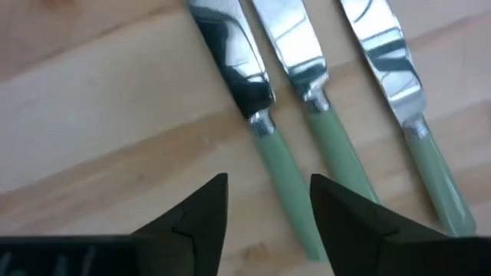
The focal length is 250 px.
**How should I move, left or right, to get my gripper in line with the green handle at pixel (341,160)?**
Right, judging by the image.

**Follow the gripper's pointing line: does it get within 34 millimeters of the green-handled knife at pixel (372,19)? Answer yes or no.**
No.

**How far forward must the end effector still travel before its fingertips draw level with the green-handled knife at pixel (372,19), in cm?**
That'd be 1.8 centimeters.

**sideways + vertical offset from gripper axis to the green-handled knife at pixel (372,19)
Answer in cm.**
It's 4.2 centimeters right and 6.8 centimeters up.

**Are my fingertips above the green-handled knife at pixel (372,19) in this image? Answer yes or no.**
No.

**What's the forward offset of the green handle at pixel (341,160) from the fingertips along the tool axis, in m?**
About 0.022 meters along the axis.

